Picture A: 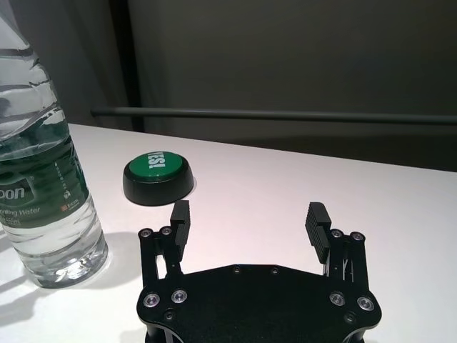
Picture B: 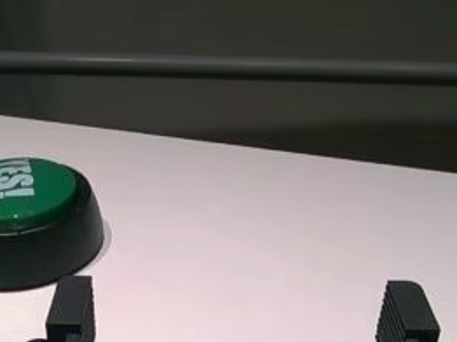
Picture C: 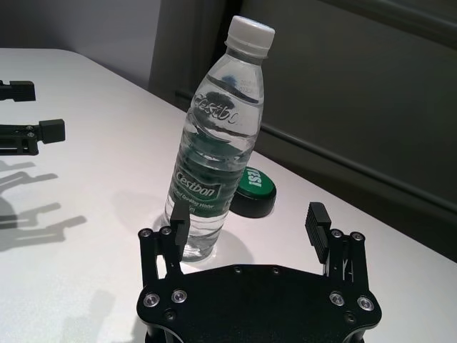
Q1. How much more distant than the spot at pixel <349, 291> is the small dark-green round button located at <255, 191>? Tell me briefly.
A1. 27.4cm, approximately.

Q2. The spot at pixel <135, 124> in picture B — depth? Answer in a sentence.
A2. That's 104.5cm.

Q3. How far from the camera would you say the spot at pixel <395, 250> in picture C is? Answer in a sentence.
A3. Its depth is about 43.2cm.

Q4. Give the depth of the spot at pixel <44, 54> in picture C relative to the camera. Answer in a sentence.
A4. Its depth is about 64.5cm.

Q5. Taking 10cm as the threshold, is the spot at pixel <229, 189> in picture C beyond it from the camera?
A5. Yes

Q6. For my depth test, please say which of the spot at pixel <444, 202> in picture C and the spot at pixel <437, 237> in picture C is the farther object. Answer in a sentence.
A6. That's the spot at pixel <437, 237> in picture C.

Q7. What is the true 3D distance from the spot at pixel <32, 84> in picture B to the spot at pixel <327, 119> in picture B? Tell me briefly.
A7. About 44.2cm.

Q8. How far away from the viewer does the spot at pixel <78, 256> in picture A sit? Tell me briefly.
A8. Depth: 22.1cm.

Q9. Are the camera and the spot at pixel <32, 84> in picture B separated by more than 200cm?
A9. No

